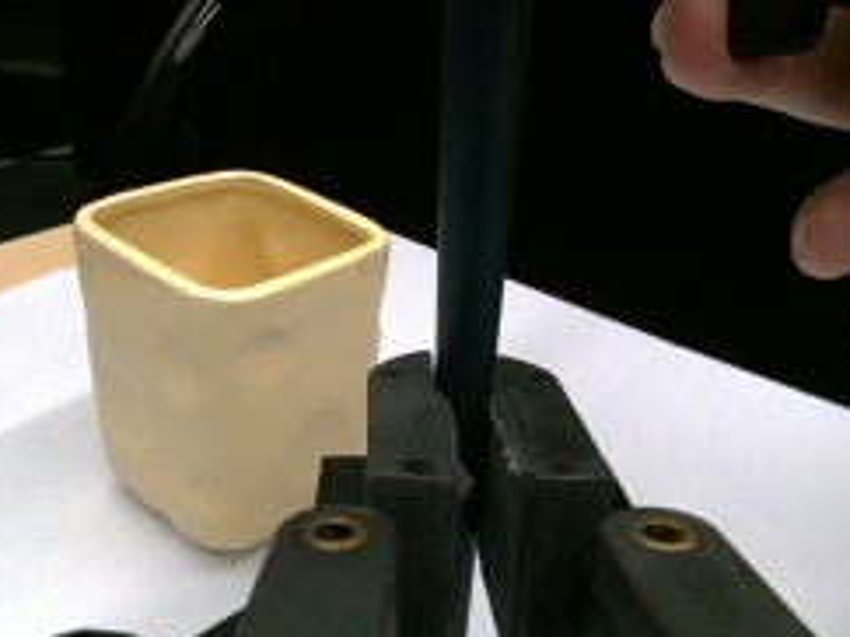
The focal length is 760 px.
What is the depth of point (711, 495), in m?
0.343
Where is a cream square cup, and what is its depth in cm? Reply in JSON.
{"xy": [232, 267], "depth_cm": 29.8}
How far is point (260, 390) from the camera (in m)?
0.232
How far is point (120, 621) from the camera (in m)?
0.253
